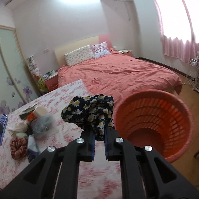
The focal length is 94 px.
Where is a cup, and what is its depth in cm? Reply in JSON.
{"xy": [39, 110], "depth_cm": 28.3}
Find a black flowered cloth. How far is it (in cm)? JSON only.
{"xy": [89, 111], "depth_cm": 10.3}
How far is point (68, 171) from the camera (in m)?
0.042
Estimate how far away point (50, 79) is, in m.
1.944
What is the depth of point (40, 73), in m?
1.999
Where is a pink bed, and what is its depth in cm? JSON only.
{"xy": [115, 71], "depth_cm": 119.0}
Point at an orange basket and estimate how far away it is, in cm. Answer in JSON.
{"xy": [153, 122], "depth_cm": 39.6}
